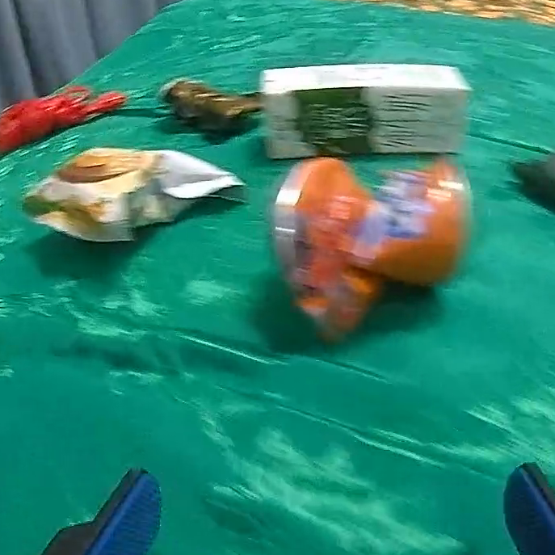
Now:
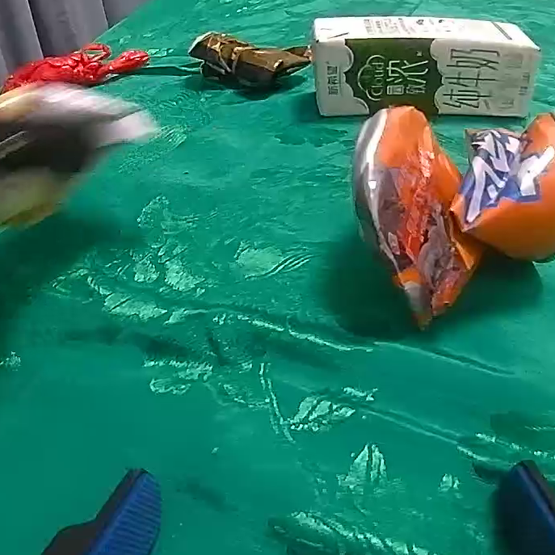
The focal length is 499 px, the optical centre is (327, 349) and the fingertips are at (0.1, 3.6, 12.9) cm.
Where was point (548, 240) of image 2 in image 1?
[437, 269]
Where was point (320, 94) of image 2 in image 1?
[269, 140]
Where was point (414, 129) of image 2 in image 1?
[329, 178]
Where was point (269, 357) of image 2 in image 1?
[207, 369]
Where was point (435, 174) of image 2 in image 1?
[351, 215]
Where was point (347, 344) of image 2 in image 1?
[268, 358]
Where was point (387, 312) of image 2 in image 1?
[300, 331]
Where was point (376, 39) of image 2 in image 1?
[318, 89]
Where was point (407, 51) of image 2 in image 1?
[346, 99]
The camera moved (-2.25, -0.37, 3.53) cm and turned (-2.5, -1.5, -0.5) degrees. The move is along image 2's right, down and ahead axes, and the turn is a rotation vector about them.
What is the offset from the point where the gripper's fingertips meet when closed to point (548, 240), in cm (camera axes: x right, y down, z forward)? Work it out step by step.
Match in image 1: (437, 269)
Lens distortion: too large to triangulate
Depth ~ 13.5 cm
Right of the camera ~ 6.5 cm
Down from the camera ~ -3.2 cm
From the fingertips = (right, down, depth) - fingertips = (6.5, -3.2, 13.5) - (0.1, 3.6, 12.9) = (6.4, -6.8, 0.6) cm
Is that point where the fingertips would close? no
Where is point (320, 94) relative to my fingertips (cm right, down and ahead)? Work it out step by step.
Match in image 1: (269, 140)
Lens distortion: too large to triangulate
Depth ~ 23.5 cm
Right of the camera ~ -0.4 cm
Down from the camera ~ -13.3 cm
From the fingertips = (right, down, depth) - fingertips = (-0.4, -13.3, 23.5) - (0.1, 3.6, 12.9) = (-0.5, -16.9, 10.6) cm
Is that point where the fingertips would close? no
